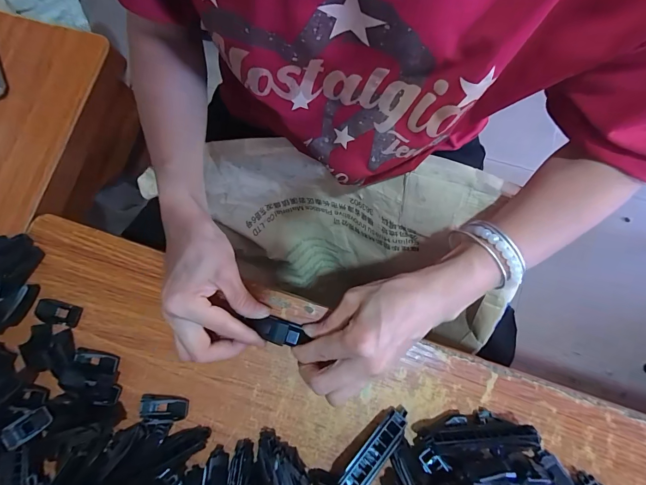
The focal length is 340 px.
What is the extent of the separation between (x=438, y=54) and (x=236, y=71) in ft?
0.52

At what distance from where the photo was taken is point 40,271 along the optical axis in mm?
329

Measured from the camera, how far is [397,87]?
0.843 feet

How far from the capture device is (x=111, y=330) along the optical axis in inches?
12.50

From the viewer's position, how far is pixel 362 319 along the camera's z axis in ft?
0.81

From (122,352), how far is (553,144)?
1102 millimetres

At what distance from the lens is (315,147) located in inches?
12.94

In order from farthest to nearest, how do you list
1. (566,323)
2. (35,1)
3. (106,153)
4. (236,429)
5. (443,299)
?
(566,323) → (35,1) → (106,153) → (236,429) → (443,299)

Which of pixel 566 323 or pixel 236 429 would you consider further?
pixel 566 323

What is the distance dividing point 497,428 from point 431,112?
0.805 feet

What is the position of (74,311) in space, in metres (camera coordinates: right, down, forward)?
(-0.232, 0.064, 0.318)

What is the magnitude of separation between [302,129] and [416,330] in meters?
0.21

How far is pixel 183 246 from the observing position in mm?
263

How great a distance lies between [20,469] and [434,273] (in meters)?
0.37

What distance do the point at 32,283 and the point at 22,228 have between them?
0.203ft

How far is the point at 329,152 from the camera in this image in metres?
0.33

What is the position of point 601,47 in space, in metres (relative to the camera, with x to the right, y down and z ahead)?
(0.162, -0.114, 0.192)

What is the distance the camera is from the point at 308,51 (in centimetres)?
23.2

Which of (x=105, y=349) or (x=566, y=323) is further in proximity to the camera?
(x=566, y=323)

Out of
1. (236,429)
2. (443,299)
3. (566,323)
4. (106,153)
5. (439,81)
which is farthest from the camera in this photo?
(566,323)

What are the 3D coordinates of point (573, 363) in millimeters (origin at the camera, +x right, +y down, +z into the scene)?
(615, 296, 831)

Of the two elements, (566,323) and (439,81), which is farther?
(566,323)

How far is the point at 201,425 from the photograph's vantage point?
29.8 centimetres
